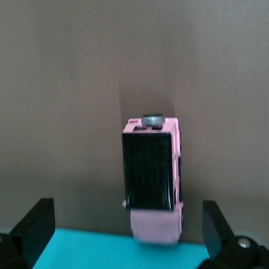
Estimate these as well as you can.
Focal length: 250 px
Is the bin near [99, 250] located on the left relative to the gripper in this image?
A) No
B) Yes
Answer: B) Yes
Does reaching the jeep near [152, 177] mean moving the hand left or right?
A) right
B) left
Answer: A) right
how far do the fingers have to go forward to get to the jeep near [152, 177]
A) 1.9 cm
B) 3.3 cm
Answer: A) 1.9 cm
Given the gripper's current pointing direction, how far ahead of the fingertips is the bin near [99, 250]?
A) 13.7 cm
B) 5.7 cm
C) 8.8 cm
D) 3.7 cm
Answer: B) 5.7 cm
